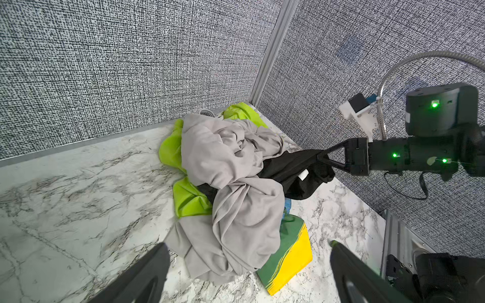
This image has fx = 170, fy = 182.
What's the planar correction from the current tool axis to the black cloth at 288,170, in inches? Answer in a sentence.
The in-plane displacement from the gripper axis to the black cloth at 288,170 amounts to 3.8 inches to the right and 4.5 inches down.
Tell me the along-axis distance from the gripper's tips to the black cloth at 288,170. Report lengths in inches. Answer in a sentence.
The remaining forward travel before the fingers are even with the black cloth at 288,170 is 10.5 inches.
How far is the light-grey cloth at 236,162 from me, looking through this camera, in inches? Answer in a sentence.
The distance between the lens and the light-grey cloth at 236,162 is 13.0 inches.
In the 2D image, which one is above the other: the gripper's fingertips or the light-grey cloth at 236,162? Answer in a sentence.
In the 2D image, the light-grey cloth at 236,162 is above the gripper's fingertips.
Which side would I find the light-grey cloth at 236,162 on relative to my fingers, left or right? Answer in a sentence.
To line up with the light-grey cloth at 236,162, the gripper must shift left.
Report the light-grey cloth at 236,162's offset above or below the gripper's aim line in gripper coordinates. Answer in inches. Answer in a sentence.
For the arm to point straight at the light-grey cloth at 236,162, its up/down shift in the gripper frame is 2.9 inches down.
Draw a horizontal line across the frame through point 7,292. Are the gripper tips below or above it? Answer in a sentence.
The gripper tips appear above point 7,292 in the frame.
